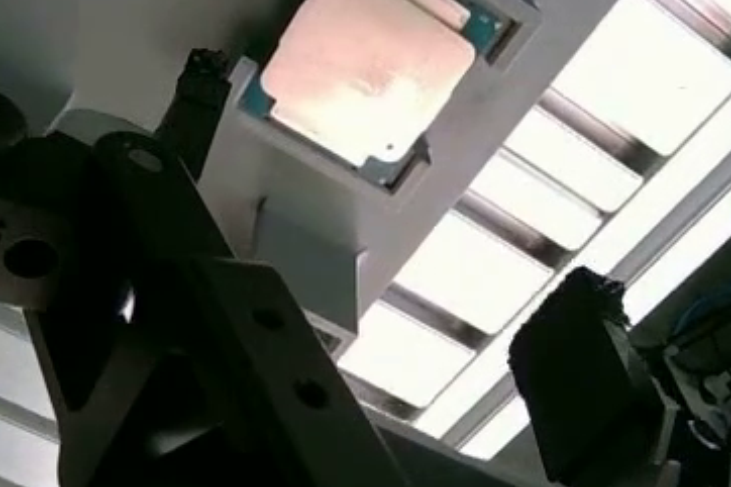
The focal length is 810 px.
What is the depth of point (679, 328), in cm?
129.6
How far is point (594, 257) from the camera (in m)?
0.254
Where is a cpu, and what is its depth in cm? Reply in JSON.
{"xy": [368, 67], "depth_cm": 19.8}
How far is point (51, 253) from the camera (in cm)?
10.1
